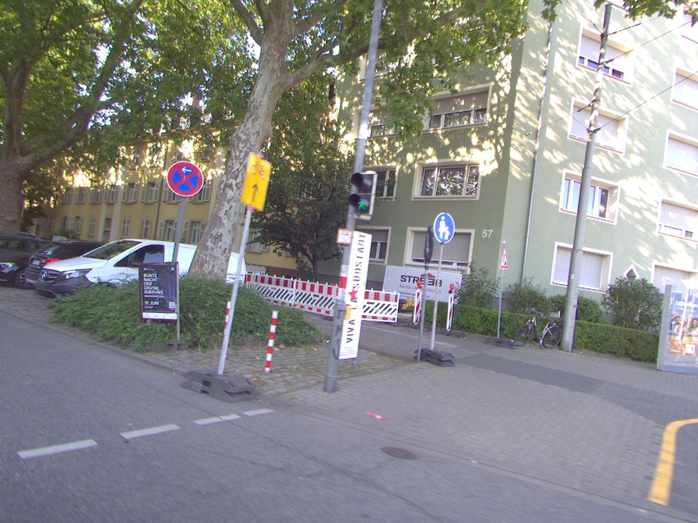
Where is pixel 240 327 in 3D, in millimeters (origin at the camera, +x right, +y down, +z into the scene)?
(-2082, 1231, 8295)

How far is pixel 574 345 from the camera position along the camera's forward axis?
13253mm

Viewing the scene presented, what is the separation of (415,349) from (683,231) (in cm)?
1760

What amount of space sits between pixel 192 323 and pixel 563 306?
510 inches

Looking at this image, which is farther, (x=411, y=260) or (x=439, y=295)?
(x=411, y=260)

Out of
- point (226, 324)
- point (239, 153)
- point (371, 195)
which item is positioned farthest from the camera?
point (239, 153)

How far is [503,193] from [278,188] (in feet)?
29.6

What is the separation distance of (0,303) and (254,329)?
23.0 feet

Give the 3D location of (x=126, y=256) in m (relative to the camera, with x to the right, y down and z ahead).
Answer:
(-5.34, -0.11, 10.54)

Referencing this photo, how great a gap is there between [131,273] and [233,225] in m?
2.94

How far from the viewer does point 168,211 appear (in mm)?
32971

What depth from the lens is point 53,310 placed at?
1023cm

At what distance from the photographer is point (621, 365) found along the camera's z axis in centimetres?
1173

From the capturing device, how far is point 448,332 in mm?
13413

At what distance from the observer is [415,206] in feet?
62.0

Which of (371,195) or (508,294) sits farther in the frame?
(508,294)

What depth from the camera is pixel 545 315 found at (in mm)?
12323

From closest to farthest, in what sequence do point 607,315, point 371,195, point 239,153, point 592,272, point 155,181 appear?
point 371,195 → point 239,153 → point 607,315 → point 592,272 → point 155,181

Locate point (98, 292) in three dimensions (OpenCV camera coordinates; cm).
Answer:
(-473, 57, 831)

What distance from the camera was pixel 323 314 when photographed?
46.0ft

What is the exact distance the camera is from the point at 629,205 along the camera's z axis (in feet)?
60.1

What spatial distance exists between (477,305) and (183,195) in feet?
32.9

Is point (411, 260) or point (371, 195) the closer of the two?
point (371, 195)
